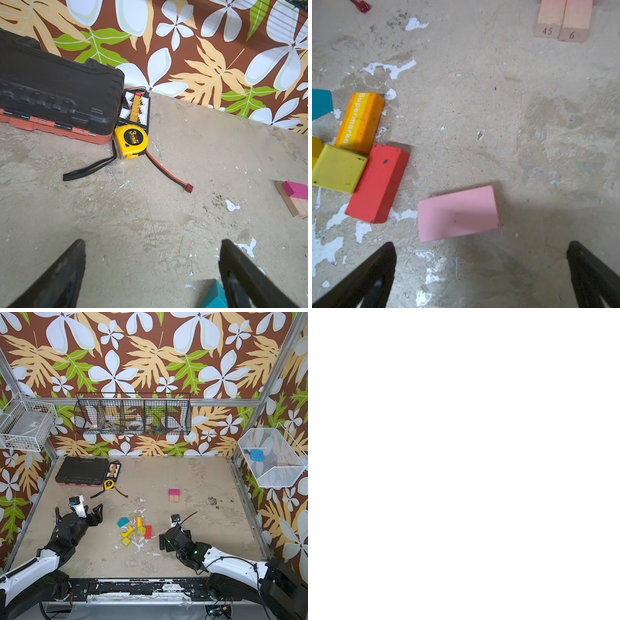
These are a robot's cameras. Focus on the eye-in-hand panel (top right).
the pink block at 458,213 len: 6 centimetres
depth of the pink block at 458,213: 13 centimetres
